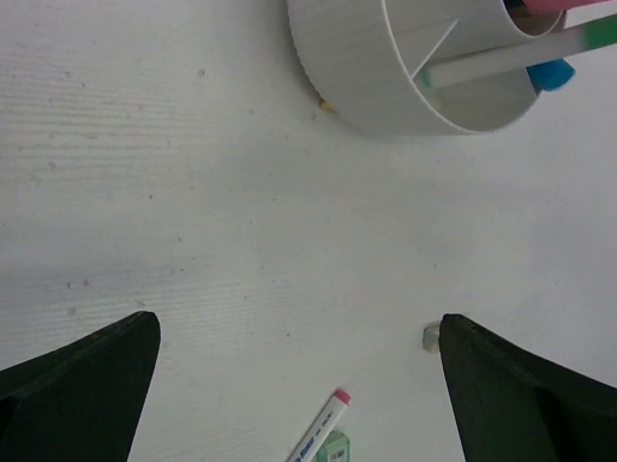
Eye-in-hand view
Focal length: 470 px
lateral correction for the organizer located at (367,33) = Right: 2.9 centimetres.
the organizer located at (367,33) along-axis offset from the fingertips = 13.2 centimetres.
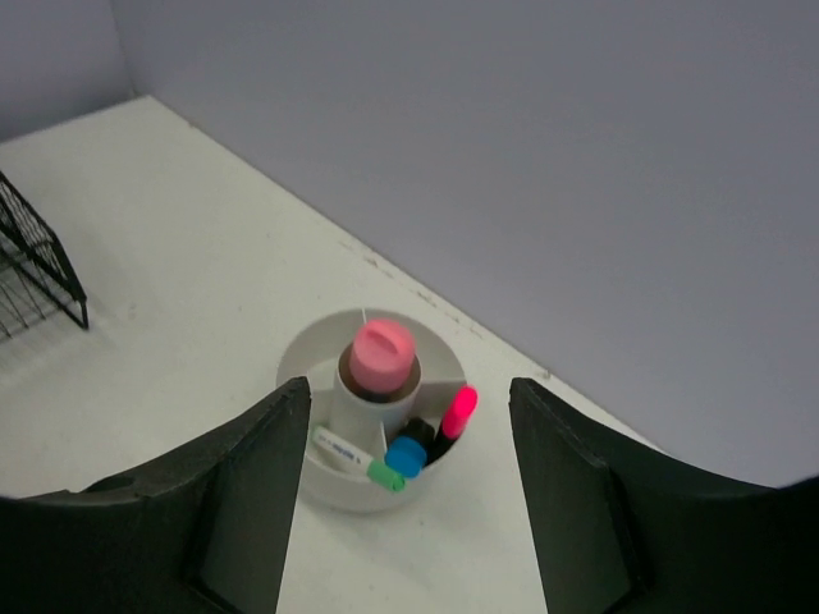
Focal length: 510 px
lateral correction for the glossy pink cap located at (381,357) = Left: 1.9 centimetres.
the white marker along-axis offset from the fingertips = 7.7 centimetres.
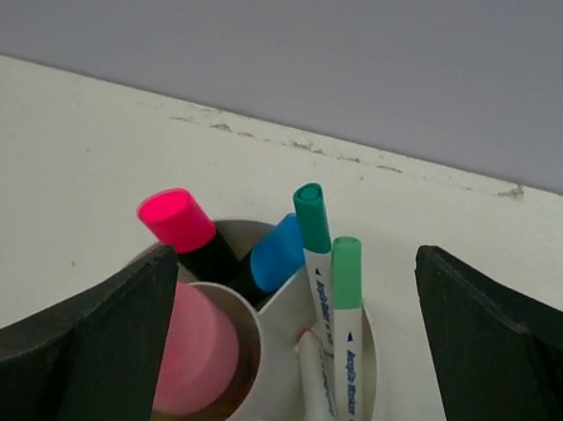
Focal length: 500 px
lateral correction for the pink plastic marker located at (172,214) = Left: 5.5 centimetres.
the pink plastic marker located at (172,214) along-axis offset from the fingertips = 5.4 centimetres.
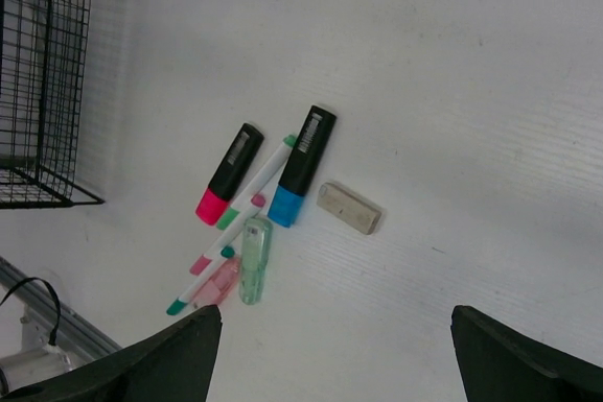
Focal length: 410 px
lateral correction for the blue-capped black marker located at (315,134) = Left: 1.6 centimetres.
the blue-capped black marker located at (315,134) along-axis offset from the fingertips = 21.3 centimetres.
